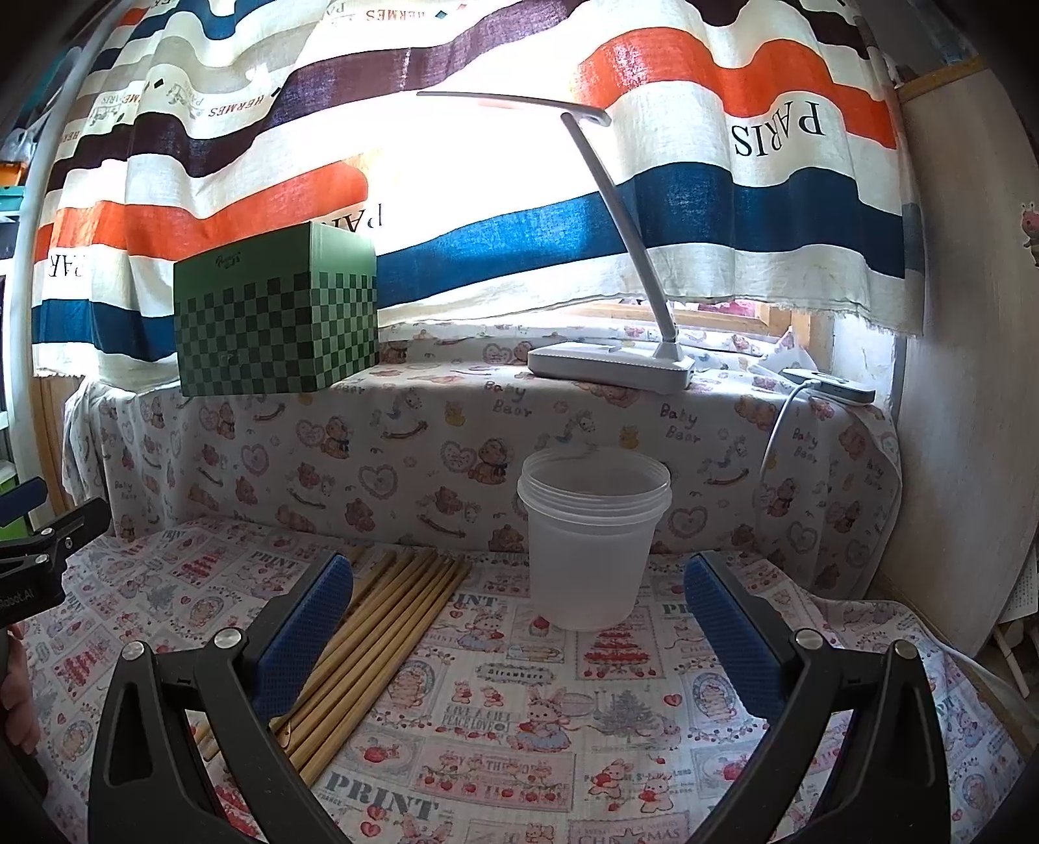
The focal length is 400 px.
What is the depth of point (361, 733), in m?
0.152
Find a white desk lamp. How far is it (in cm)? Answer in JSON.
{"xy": [610, 360], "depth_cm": 28.5}
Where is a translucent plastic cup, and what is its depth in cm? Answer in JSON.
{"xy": [593, 537], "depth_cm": 21.4}
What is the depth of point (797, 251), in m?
0.244
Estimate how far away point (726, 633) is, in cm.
7.8
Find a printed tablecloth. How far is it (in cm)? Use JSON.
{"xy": [519, 706], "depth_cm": 18.1}
